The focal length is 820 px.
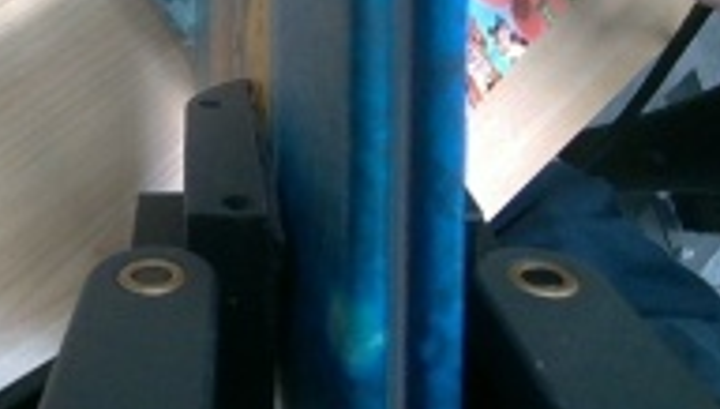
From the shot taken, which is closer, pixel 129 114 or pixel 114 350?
pixel 114 350

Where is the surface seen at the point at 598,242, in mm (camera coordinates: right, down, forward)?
(142, 22, 538)

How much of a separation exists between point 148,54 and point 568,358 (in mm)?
306

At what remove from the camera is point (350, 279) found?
2.60 inches

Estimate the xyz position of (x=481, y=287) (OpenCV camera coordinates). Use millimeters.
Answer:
(11, 7, 79)

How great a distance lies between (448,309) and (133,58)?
0.30m

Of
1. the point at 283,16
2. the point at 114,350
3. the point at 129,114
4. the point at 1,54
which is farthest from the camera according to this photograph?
the point at 129,114

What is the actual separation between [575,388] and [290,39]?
1.76 inches

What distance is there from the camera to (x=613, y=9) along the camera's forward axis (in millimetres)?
536

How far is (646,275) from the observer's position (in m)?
0.54

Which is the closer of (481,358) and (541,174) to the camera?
(481,358)

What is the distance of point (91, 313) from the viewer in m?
0.07

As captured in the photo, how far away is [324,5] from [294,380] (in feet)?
0.12

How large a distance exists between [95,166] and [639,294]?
344 millimetres

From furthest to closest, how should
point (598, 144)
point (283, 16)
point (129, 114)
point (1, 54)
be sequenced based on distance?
point (598, 144), point (129, 114), point (1, 54), point (283, 16)

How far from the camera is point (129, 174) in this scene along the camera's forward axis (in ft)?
1.12

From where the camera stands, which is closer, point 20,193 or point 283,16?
point 283,16

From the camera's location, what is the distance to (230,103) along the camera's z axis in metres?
0.12

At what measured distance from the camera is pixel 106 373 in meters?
0.06

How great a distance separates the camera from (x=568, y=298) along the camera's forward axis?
0.256 ft

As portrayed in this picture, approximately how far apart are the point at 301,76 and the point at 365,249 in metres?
0.02

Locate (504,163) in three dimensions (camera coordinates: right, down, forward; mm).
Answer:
(79, -25, 486)

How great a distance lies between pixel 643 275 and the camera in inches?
21.07
